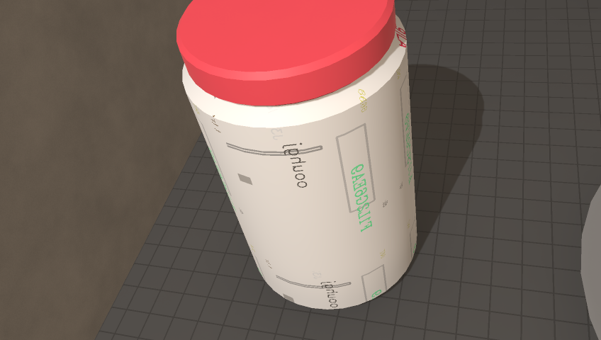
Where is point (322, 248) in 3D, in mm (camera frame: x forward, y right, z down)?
(252, 9, 34)

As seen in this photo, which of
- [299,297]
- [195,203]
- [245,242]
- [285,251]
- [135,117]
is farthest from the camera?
[135,117]

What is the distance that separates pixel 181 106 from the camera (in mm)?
576

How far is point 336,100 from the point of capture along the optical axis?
0.200 metres

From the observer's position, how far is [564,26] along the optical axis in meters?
0.418

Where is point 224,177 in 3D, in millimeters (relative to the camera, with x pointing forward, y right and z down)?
(247, -32, 3)

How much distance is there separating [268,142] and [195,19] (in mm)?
57

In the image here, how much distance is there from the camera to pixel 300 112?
0.200m

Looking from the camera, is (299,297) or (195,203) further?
(195,203)

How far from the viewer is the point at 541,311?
27.6 centimetres

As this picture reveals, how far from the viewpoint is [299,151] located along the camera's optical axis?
0.209 metres

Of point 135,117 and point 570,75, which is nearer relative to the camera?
point 570,75

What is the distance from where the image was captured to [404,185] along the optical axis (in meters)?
0.256

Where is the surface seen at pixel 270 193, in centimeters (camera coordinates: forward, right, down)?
(23.0, -1.2, 0.9)

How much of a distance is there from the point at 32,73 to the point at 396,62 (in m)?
0.275

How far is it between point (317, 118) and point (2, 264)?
0.896 feet

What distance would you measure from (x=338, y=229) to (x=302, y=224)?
0.015 m

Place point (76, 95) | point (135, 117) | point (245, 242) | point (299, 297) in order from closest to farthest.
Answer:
point (299, 297), point (245, 242), point (76, 95), point (135, 117)

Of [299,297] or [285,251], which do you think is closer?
[285,251]

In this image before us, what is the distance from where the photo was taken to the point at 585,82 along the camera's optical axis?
37.6cm

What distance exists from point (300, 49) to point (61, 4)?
0.917 feet

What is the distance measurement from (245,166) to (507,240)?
0.159 m

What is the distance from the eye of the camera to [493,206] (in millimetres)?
322
